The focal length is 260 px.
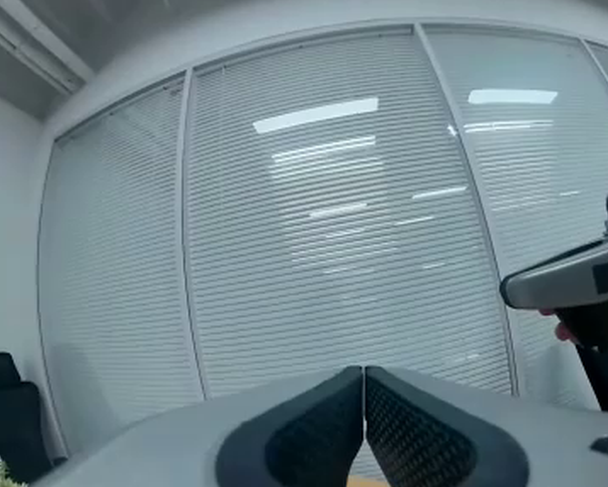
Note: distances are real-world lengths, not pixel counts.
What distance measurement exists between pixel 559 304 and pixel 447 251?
2.426 ft

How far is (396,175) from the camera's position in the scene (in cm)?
83.3

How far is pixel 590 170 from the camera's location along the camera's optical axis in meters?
0.642

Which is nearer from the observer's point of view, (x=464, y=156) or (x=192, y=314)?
(x=464, y=156)

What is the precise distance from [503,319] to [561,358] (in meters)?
0.317

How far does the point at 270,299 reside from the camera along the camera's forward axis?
2.843 ft

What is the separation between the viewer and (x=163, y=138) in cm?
108.7

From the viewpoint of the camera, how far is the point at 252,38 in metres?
1.067

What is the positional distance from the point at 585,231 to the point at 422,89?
886 mm

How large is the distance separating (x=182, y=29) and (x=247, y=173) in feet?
3.634

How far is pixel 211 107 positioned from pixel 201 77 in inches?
9.07

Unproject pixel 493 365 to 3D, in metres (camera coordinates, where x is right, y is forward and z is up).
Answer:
(0.615, 0.659, -0.423)

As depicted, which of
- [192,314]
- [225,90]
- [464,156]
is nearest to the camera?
[464,156]

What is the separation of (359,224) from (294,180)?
28.3 cm

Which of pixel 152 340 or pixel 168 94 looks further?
pixel 168 94

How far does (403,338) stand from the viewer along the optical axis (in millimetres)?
747

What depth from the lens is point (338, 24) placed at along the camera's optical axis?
0.971 metres

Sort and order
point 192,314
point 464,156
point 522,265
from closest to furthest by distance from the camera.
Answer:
point 522,265
point 464,156
point 192,314

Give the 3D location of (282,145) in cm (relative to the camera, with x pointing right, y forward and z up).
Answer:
(-8.8, 94.9, 37.1)

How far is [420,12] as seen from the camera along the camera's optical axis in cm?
91.2

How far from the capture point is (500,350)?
661mm

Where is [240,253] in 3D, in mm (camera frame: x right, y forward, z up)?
(-225, 917, -36)
